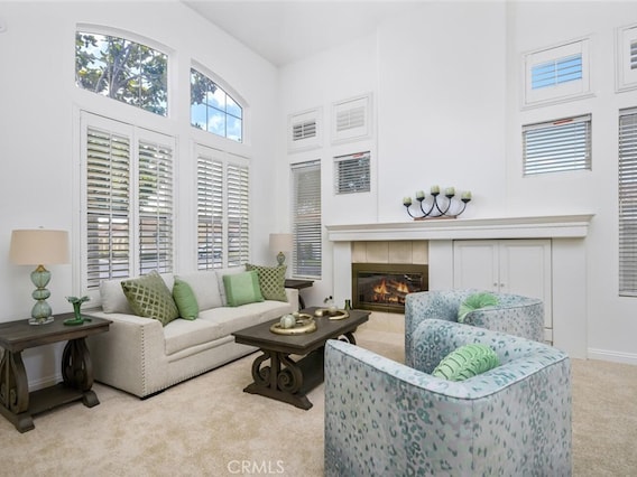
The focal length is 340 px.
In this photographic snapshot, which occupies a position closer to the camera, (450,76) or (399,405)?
(399,405)

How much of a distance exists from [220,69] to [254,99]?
679mm

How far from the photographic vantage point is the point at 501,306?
255cm

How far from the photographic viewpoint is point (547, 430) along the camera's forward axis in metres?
1.38

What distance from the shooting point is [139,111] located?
11.7ft

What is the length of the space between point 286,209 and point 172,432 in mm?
3819

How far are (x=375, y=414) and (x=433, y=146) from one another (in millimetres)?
3729

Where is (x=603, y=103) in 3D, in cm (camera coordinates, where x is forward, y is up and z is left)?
(351, 134, -282)

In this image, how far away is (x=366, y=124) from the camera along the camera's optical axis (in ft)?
15.9

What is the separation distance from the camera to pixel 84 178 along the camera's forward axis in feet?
10.0

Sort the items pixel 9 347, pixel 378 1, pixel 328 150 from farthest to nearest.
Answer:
pixel 328 150, pixel 378 1, pixel 9 347

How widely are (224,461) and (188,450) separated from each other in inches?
9.9

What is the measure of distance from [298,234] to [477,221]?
8.59 feet

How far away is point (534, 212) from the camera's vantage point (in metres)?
3.81

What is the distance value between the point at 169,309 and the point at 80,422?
110cm

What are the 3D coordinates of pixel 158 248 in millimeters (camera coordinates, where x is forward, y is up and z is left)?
(3761, -106, 1795)

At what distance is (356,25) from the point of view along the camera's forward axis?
4653mm

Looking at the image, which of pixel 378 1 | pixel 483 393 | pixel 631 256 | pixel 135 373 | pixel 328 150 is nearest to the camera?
pixel 483 393

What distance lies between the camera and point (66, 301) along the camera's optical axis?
290cm

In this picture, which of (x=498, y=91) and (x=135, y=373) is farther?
(x=498, y=91)

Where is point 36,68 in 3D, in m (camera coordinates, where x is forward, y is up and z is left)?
(2.75, 1.41, 2.35)

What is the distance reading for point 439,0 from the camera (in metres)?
4.25

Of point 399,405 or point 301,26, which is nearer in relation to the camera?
point 399,405
